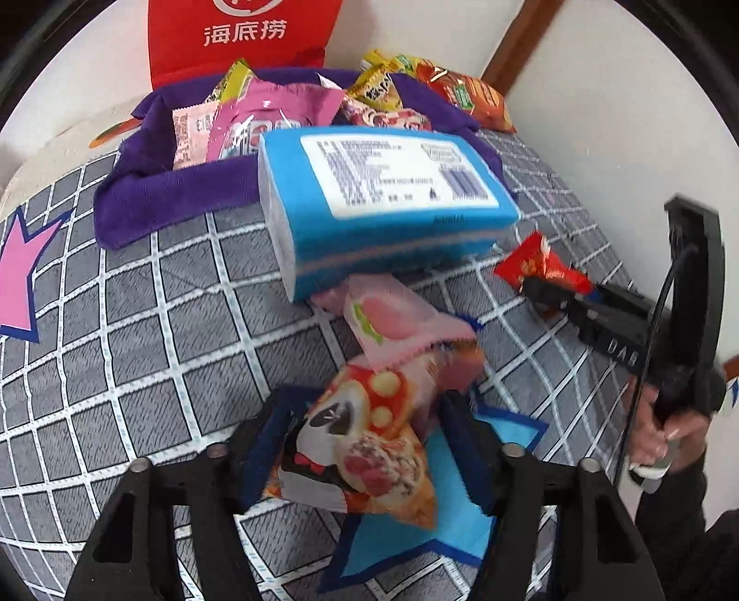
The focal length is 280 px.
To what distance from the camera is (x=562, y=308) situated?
16.0 cm

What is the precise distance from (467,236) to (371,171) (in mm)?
73

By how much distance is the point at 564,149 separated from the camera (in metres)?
0.426

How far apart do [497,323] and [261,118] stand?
225mm

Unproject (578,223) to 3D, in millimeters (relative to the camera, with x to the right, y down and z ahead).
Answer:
(318, -144, 314)

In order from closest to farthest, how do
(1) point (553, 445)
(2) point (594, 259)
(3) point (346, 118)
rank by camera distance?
(1) point (553, 445), (3) point (346, 118), (2) point (594, 259)

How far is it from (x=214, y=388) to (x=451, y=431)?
110mm

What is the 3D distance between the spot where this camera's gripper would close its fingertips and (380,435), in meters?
0.034

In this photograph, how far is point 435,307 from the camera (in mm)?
177

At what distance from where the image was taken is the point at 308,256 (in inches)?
4.63

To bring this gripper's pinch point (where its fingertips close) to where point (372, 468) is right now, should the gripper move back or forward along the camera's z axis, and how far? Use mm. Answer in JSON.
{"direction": "back", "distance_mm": 37}

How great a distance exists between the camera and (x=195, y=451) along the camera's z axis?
108mm

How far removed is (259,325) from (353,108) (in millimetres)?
225

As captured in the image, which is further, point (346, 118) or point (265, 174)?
point (346, 118)

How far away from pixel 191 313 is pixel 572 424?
27.6 cm

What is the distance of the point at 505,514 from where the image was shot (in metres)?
0.049

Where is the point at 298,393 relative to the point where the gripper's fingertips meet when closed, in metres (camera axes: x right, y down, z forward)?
(-0.032, 0.001, 0.004)

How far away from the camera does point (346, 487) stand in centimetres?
9.4

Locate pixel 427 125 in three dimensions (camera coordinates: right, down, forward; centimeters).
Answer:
(7.0, -22.0, 25.8)

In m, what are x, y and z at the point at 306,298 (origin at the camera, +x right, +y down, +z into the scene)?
(-0.032, -0.012, 0.153)

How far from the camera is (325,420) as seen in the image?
101 mm

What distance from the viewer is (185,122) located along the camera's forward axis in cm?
15.9

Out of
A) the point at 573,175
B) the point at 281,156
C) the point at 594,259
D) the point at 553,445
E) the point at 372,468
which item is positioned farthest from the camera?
the point at 573,175

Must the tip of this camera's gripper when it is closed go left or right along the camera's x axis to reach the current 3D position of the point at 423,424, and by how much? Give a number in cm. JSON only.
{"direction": "right", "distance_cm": 2.4}

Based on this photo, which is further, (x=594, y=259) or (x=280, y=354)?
(x=594, y=259)

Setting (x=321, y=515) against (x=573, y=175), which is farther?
(x=573, y=175)

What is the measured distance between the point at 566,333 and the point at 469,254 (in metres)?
0.119
